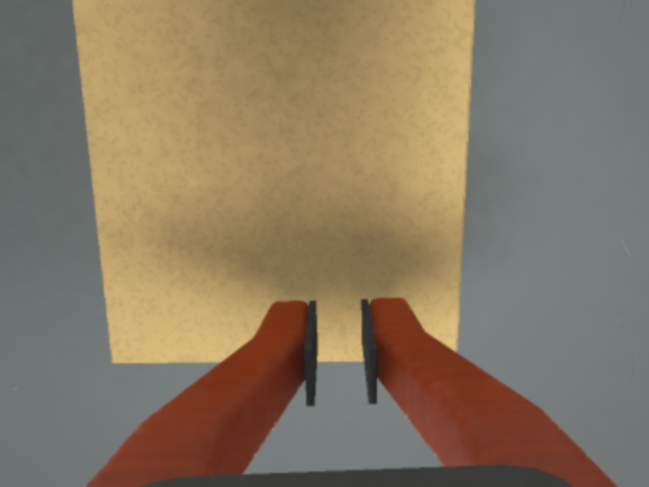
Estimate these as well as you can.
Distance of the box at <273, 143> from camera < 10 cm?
No.
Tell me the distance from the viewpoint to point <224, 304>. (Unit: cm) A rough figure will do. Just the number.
15
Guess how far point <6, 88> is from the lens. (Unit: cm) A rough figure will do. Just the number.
18
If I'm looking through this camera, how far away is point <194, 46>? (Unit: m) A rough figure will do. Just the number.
0.13
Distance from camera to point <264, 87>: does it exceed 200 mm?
No.
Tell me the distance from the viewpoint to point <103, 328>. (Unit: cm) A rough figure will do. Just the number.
20
